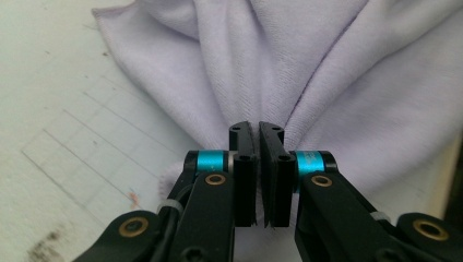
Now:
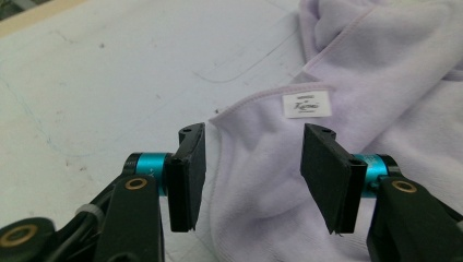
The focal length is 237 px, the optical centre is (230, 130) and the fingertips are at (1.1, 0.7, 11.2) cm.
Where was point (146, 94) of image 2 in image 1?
[35, 52]
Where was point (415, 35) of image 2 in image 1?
out of view
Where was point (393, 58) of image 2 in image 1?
out of view
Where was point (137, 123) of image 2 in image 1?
[26, 80]
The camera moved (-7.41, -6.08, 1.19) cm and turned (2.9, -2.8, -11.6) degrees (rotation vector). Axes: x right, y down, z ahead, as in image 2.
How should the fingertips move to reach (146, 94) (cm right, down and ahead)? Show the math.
Same point in image 1: (35, 52)
Lens distortion: small
Corrected for the turn = (35, 52) rotated by (-2.9, 2.8, 11.6) degrees = (74, 33)
Parallax in x = 74 − 146 = -72 px
Pixels from centre = 74 − 230 = -156 px
Depth = (focal length × move right − pixels from centre × move ahead) / parallax = (237 × (-7.41) − (-156) × 1.19) / (-72) = (-1756.17 − (-185.64)) / (-72) = -1570.53 / (-72) = 21.8 cm
Right of the camera = (x − centre x) × depth / focal length = (146 − 230) × 21.8 / 237 = -7.7 cm
Down from the camera = (y − centre y) × depth / focal length = (94 − 130) × 21.8 / 237 = -3.3 cm
Offset = (right, down, depth) − fingertips = (-7.7, -3.3, 21.8) − (1.1, 0.7, 11.2) = (-8.8, -4.0, 10.6) cm
Between the fingers? no
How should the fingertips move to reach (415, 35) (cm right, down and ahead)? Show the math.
Same point in image 1: out of view, so can't triangulate
Depth by eye ≈ 18.3 cm
Right of the camera ≈ 14.5 cm
Down from the camera ≈ -7.4 cm
Offset = (right, down, depth) − fingertips = (14.5, -7.4, 18.3) − (1.1, 0.7, 11.2) = (13.4, -8.1, 7.1) cm
Between the fingers? no
